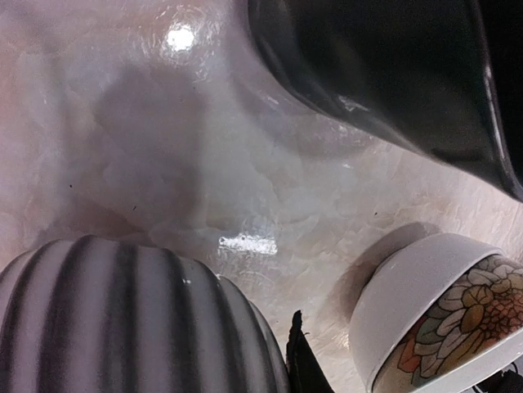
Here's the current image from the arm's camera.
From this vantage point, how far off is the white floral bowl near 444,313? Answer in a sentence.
It's 93 mm away.

